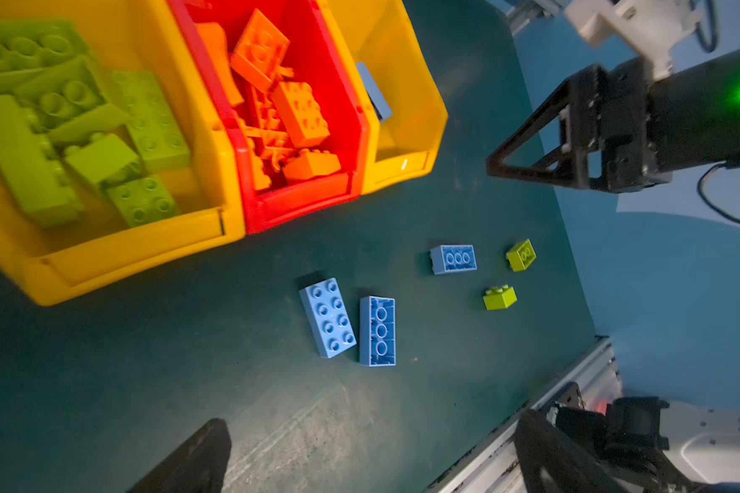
the blue brick located at <321, 297> separation from fingertips = 169 mm
end effector lateral offset to the yellow bin located at <60, 263> = 165 mm left
tip-to-lime green lego located at <156, 133> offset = 150 mm left / 73 mm up / 160 mm forward
